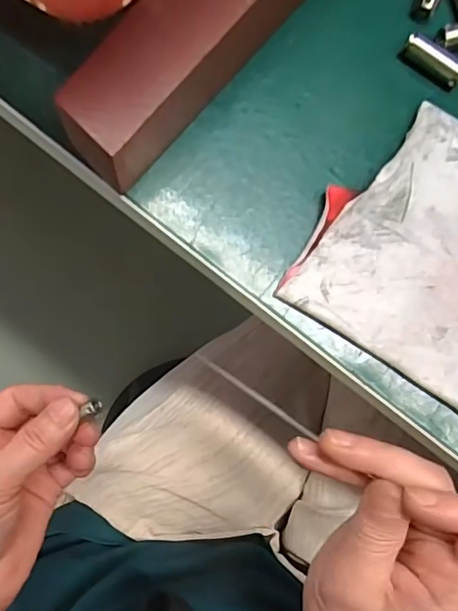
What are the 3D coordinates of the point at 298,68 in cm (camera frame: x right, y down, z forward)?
(2.4, -8.5, 22.2)

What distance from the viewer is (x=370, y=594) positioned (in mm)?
196

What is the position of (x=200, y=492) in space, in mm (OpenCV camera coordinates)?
(-20, 132, 355)

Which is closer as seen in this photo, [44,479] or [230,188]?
[230,188]

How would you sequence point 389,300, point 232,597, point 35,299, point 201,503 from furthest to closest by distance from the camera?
point 35,299 → point 201,503 → point 232,597 → point 389,300

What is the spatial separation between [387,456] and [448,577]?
0.049 m

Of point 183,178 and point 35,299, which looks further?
point 35,299

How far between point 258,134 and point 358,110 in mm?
38

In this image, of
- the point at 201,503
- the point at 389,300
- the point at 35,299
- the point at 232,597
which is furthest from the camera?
the point at 35,299

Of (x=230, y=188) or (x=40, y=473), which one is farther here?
(x=40, y=473)

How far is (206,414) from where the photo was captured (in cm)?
37.9

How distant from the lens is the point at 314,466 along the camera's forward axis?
211mm

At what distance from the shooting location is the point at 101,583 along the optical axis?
290 mm

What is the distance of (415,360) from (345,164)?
0.078 meters

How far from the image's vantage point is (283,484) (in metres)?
0.380

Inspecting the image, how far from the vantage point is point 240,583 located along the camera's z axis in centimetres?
31.1

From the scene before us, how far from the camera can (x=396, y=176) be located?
8.13 inches

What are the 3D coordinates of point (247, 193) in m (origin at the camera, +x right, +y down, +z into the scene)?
(0.006, -0.040, 0.215)

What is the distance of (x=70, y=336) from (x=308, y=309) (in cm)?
76.7

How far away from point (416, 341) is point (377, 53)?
10.8 centimetres

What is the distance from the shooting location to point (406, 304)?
0.212 m

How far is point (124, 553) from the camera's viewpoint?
310 mm

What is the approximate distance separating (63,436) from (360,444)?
12.5 cm
